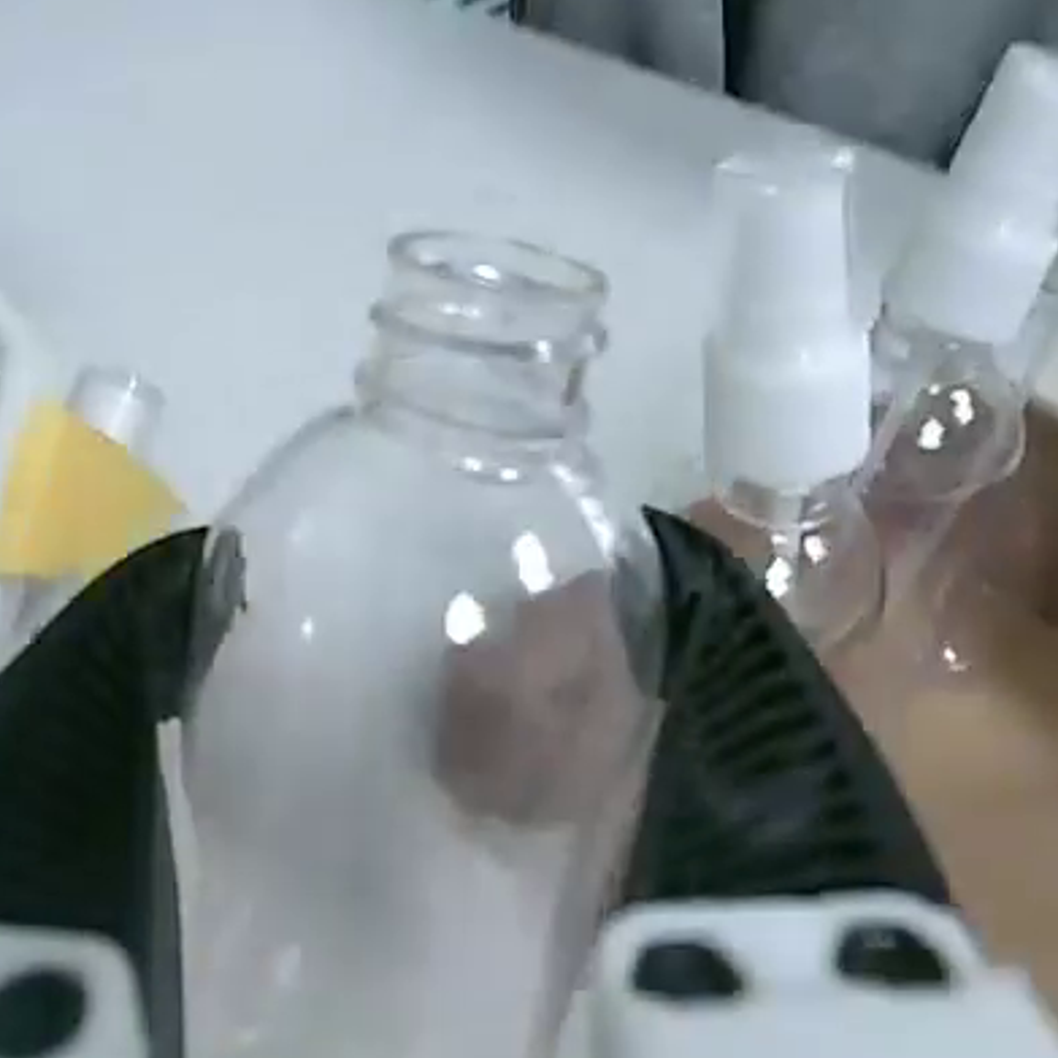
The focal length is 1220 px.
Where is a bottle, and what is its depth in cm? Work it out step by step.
Position in the image: (788, 347)
Edges: (708, 408), (867, 397)
Size in pixels = sqrt((867 - 708)^2 + (408 - 397)^2) = 159 px
Real size ≈ 2.1 cm
Depth = focal length * real size / size in pixels = 1220 * 2.1 / 159 = 16.1 cm
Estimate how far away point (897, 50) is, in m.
0.43
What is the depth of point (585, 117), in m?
0.49
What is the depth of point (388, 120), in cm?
48.4
